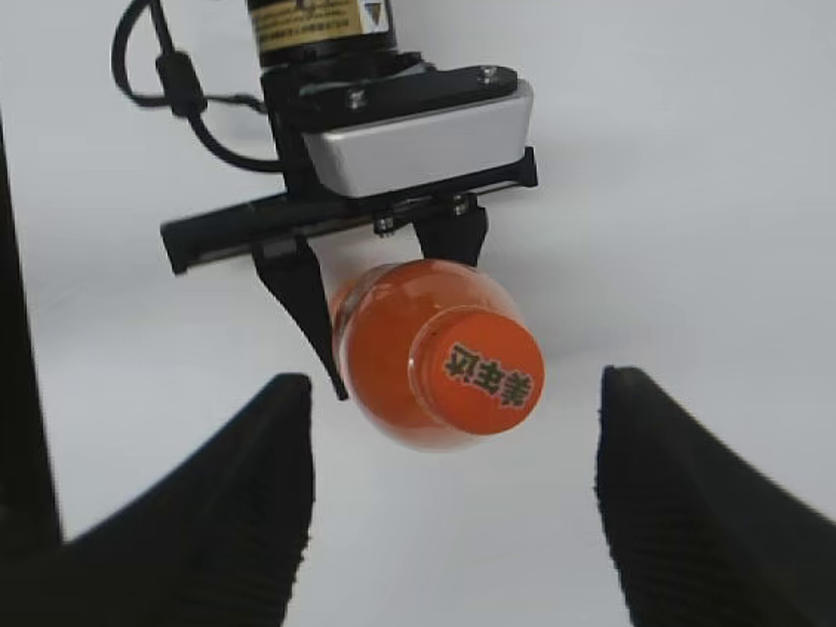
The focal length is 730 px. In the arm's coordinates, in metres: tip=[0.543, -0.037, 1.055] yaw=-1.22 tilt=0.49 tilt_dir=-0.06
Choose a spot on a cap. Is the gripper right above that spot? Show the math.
Cap: at (479, 366)
Going straight down, the gripper lands at: (403, 380)
Offset right in the image: about 0.015 m
Offset up in the image: about 0.004 m
Image right, in the arm's axes = (cos(yaw), sin(yaw)) = (cos(-1.22), sin(-1.22)) = (0.344, -0.939)
Image up, in the arm's axes = (-sin(yaw), cos(yaw)) = (0.939, 0.344)
Move = offset right * image right + offset up * image up = 0.015 * (0.344, -0.939) + 0.004 * (0.939, 0.344) = (0.009, -0.013) m
Target = tip + move = (0.543, -0.037) + (0.009, -0.013) = (0.552, -0.050) m
Length of the move = sqrt(0.009^2 + (-0.013)^2) = 0.016 m
Lined up (within 0.02 m)? 0.016 < 0.02, so yes
